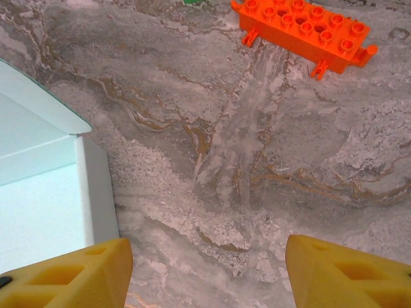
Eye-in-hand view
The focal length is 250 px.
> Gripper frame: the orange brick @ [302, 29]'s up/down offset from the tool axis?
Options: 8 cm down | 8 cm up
8 cm up
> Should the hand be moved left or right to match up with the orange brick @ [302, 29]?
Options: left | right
right
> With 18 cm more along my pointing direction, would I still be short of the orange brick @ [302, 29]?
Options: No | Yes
No
